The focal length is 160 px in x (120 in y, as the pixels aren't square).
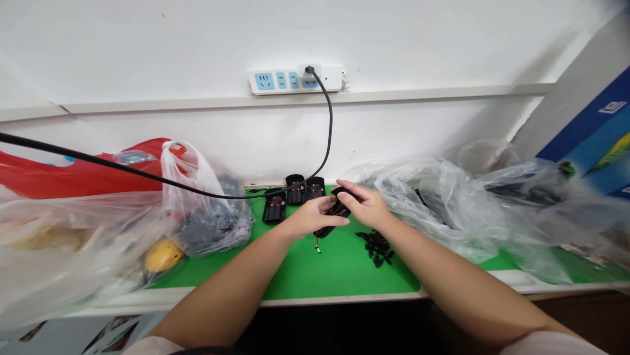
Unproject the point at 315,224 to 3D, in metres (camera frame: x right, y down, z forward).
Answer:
(-0.005, 0.102, 0.254)

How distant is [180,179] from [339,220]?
1.007 ft

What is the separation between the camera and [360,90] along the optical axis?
344 millimetres

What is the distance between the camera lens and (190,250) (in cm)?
29.2

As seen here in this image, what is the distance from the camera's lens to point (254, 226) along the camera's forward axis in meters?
0.394

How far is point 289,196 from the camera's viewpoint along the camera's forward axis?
1.535 feet

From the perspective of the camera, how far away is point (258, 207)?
0.454m

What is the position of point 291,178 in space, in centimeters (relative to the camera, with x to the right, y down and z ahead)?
(-8.9, 0.5, 51.7)

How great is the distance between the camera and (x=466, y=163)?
1.497ft

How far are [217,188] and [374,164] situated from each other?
40.7cm

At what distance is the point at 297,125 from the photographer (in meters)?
0.403

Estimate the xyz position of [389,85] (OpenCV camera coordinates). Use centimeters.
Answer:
(15.8, -27.1, 34.6)

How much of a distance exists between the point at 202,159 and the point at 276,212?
0.742 ft

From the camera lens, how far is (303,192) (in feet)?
1.600

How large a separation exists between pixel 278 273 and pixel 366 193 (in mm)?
259

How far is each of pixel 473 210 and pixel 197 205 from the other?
0.551m

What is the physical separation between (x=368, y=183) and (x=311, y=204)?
0.809 ft

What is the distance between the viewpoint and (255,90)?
31.5cm
